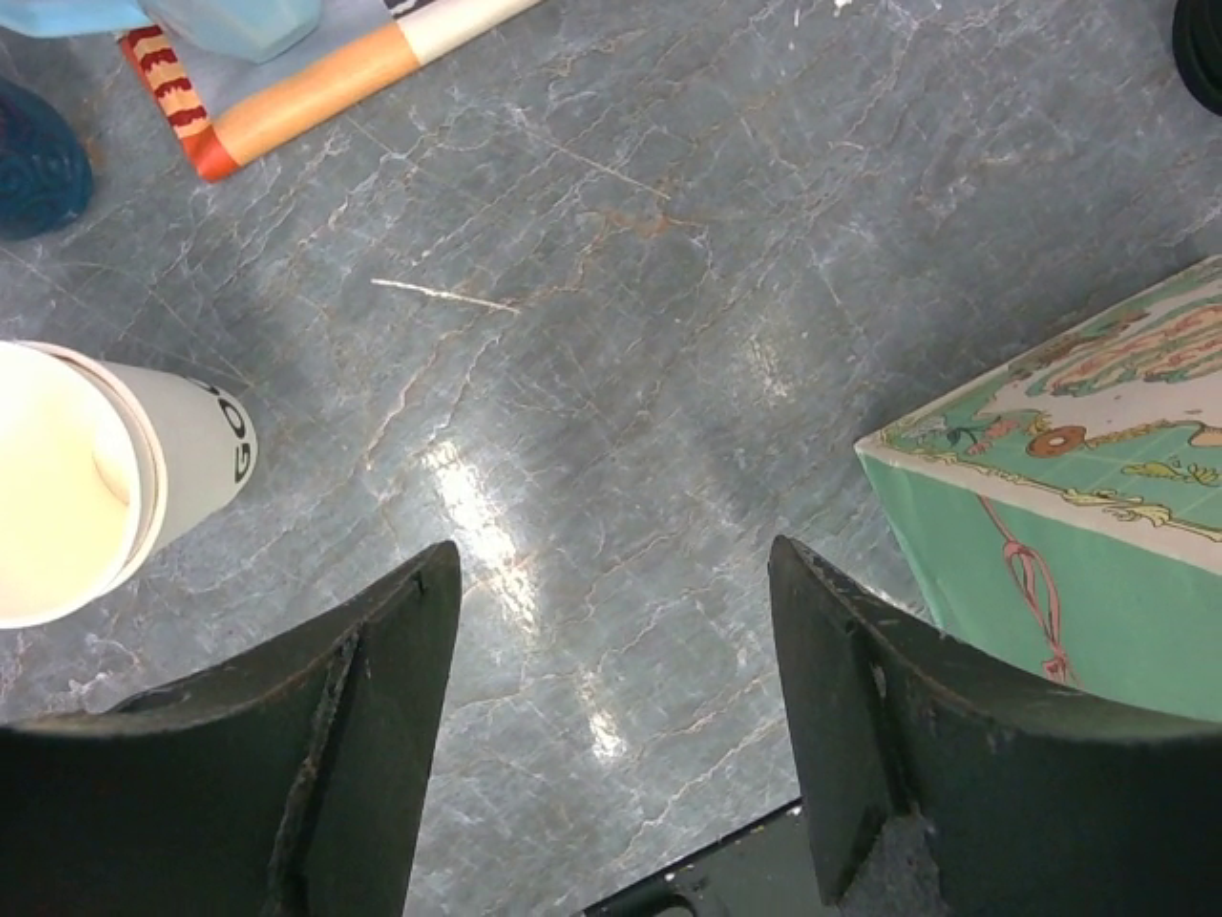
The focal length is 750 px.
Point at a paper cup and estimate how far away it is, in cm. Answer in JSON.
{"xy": [58, 562], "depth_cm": 23.3}
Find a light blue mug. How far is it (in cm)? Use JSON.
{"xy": [252, 29], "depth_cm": 28.8}
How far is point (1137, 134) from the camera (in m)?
0.368
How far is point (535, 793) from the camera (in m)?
0.384
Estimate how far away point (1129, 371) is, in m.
0.278
